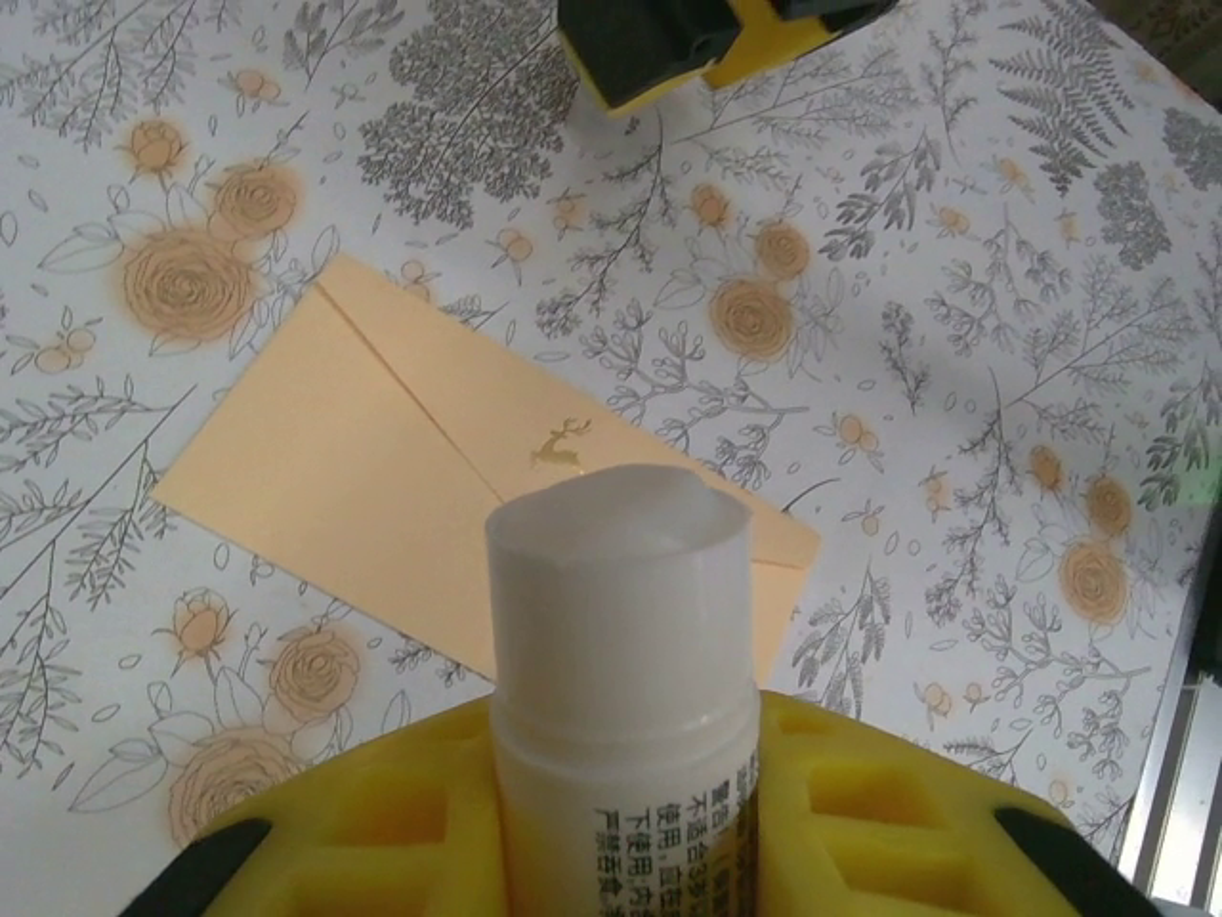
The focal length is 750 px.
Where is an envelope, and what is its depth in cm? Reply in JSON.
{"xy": [382, 497], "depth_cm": 26.0}
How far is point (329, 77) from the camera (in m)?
0.298
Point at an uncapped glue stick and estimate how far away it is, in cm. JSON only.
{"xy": [615, 593], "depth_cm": 5.7}
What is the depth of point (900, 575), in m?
0.314
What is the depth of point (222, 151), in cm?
27.7
